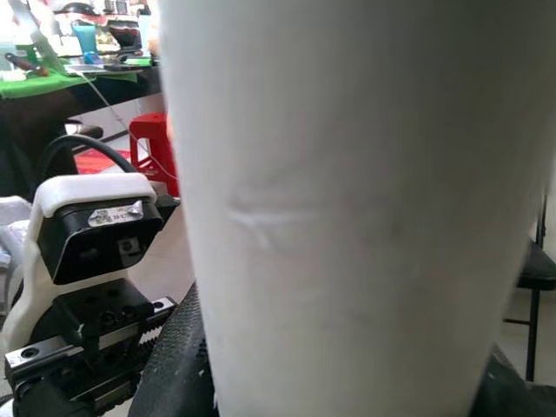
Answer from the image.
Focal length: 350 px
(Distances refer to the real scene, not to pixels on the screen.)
<question>What's the spatial distance between pixel x=447, y=93 and pixel x=188, y=380?</question>
<answer>about 6.1 cm</answer>
<question>Tell me the distance between the camera and pixel x=186, y=318.</question>
<answer>about 6.8 cm</answer>
<question>Taking depth into account, what's the distance between pixel x=377, y=45 and the leg located at x=347, y=216? Don't guess: give "null" if it isn't shown.</question>
<answer>about 2.2 cm</answer>
